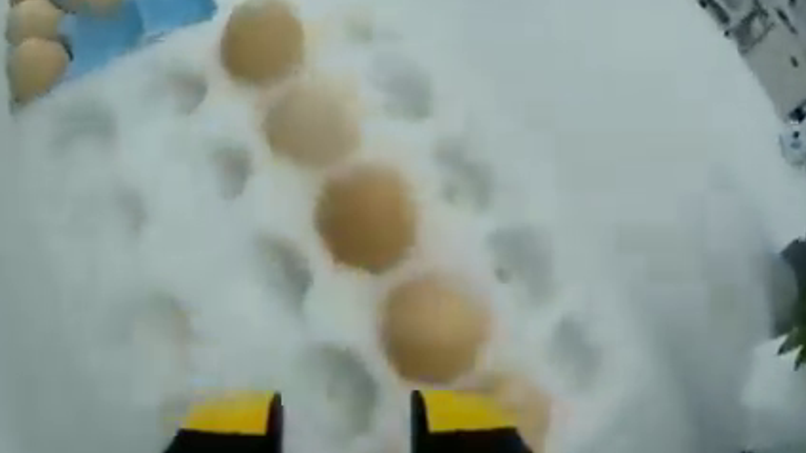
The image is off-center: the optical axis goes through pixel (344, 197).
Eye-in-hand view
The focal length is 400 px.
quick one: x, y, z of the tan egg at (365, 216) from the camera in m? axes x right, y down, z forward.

(0.007, 0.005, 0.150)

